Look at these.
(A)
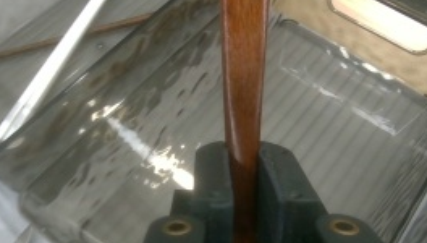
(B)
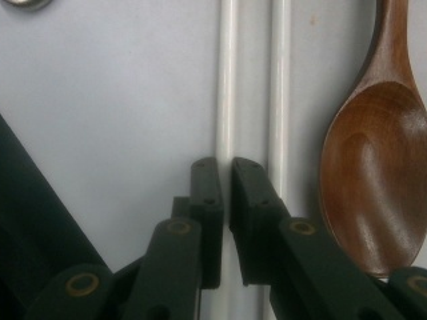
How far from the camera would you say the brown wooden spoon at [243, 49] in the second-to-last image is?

About 8.2 cm

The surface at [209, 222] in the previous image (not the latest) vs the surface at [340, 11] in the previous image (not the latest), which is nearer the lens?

The surface at [209, 222] in the previous image (not the latest)

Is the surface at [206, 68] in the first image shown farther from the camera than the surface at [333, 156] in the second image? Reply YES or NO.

YES

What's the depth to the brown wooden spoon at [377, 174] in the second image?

About 10.9 cm

